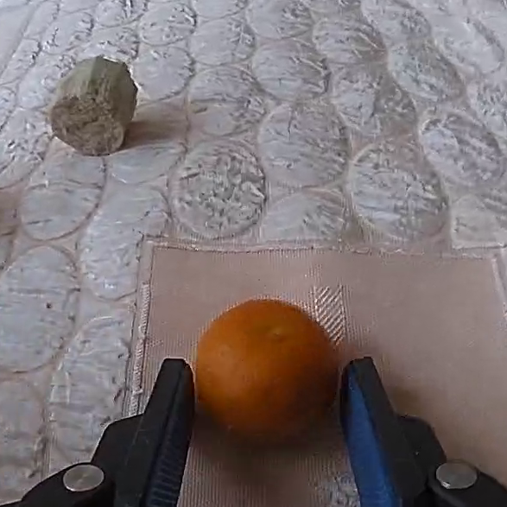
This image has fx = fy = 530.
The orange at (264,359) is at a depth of 4 in.
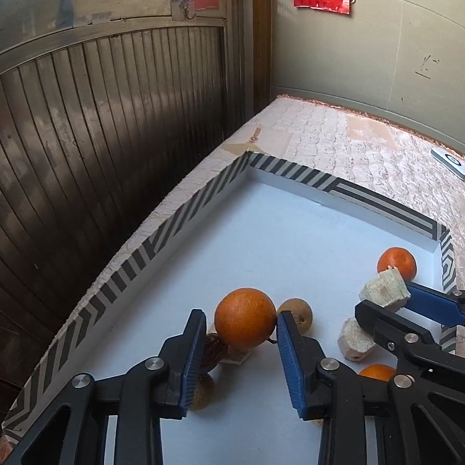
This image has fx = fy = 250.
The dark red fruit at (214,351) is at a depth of 5 in.
